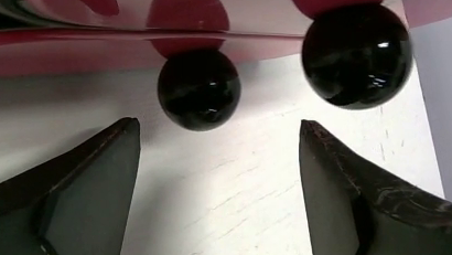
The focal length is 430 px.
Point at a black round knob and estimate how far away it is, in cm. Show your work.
Position in the image: (357, 53)
Opposite edges: (304, 69), (410, 45)
Span in the image = sqrt((410 - 304)^2 + (69 - 45)^2) = 109 px
True span ≈ 2.8 cm
Depth = focal length * true span / span in the image = 430 * 2.8 / 109 = 11.0 cm
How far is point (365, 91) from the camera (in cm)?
11.2
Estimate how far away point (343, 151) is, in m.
0.110
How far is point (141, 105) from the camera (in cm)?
17.8
